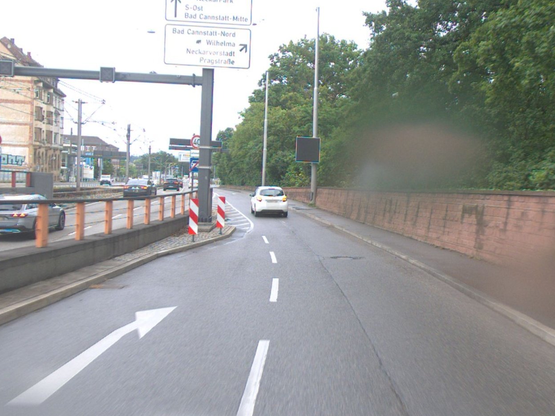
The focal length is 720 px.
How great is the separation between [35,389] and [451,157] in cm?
2071

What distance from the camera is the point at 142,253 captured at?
18.4 metres

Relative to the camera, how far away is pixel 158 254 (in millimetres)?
18214

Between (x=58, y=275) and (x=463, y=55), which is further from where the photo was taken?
(x=463, y=55)

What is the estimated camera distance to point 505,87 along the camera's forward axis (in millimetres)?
19309

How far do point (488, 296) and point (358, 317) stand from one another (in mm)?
3034

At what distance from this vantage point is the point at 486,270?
1607 centimetres

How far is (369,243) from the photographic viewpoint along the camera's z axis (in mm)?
23447

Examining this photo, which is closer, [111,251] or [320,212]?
[111,251]

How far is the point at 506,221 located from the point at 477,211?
6.61ft

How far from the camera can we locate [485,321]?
33.5 feet

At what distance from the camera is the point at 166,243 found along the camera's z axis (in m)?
21.3

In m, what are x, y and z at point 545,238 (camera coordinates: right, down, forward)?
(5.25, 0.57, 13.70)

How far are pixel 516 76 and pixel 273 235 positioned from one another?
11.1 m

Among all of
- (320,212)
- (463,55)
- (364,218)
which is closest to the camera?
(463,55)

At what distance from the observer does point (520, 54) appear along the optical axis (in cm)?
1920

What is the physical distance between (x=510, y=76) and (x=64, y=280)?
12.7 meters

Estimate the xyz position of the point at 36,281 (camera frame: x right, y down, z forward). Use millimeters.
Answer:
(-3684, 1075, 11409)

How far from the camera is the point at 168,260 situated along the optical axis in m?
18.4

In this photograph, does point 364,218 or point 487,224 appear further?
point 364,218

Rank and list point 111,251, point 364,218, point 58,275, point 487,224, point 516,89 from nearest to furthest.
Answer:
1. point 58,275
2. point 111,251
3. point 487,224
4. point 516,89
5. point 364,218

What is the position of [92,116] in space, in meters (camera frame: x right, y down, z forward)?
(-16.11, -7.61, 64.35)

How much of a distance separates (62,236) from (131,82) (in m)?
6.51
